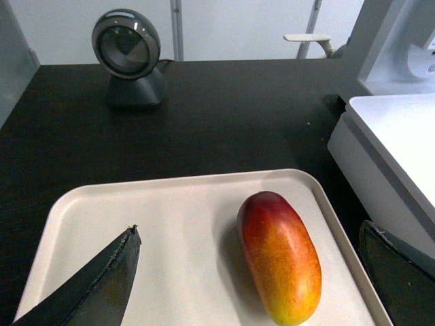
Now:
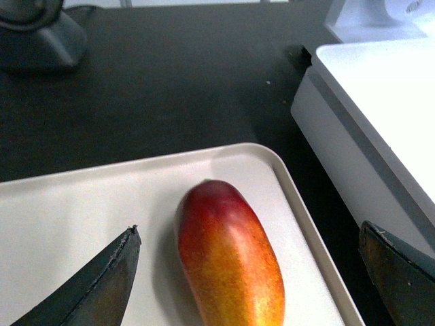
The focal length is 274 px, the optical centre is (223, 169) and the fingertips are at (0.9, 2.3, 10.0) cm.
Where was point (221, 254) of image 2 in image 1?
[275, 238]
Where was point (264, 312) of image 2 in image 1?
[307, 282]
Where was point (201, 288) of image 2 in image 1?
[259, 262]
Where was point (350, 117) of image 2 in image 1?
[377, 153]
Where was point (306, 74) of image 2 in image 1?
[341, 118]
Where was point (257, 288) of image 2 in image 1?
[301, 264]
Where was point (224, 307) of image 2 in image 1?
[277, 275]
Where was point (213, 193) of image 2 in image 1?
[268, 198]
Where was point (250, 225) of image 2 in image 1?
[296, 222]
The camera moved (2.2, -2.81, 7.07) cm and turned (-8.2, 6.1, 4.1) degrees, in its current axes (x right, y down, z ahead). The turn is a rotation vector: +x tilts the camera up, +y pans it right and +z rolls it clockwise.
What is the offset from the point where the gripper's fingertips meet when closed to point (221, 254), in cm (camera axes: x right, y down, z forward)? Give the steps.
Match in image 1: (275, 238)
Lens distortion: small
With the camera's turn undone = (275, 238) rotated by (8.2, -6.1, -4.1) degrees = (248, 194)
Shift in y = 194 − 254 = -60 px
Pixels from centre = 194 − 169 = 25 px
Depth = (focal length × move down − pixels from centre × move ahead) / shift = (274 × (-2.81) − 25 × 7.07) / (-60) = (-769.94 − 176.75) / (-60) = -946.69 / (-60) = 15.8 cm
Right of the camera = (x − centre x) × depth / focal length = (221 − 223) × 15.8 / 274 = -0.1 cm
Down from the camera = (y − centre y) × depth / focal length = (254 − 169) × 15.8 / 274 = 4.9 cm
From the fingertips = (right, down, depth) − fingertips = (-0.1, 4.9, 15.8) − (0.9, 2.3, 10.0) = (-1.0, 2.6, 5.8) cm
Between the fingers? no
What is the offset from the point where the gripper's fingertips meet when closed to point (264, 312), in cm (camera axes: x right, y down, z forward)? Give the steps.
Match in image 1: (307, 282)
Lens distortion: small
With the camera's turn undone = (307, 282) rotated by (8.2, -6.1, -4.1) degrees = (279, 231)
Shift in y = 231 − 312 = -81 px
Pixels from centre = 231 − 169 = 62 px
Depth = (focal length × move down − pixels from centre × move ahead) / shift = (274 × (-2.81) − 62 × 7.07) / (-81) = (-769.94 − 438.34) / (-81) = -1208.28 / (-81) = 14.9 cm
Right of the camera = (x − centre x) × depth / focal length = (264 − 223) × 14.9 / 274 = 2.2 cm
Down from the camera = (y − centre y) × depth / focal length = (312 − 169) × 14.9 / 274 = 7.8 cm
From the fingertips = (right, down, depth) − fingertips = (2.2, 7.8, 14.9) − (0.9, 2.3, 10.0) = (1.3, 5.5, 4.9) cm
Between the fingers? no
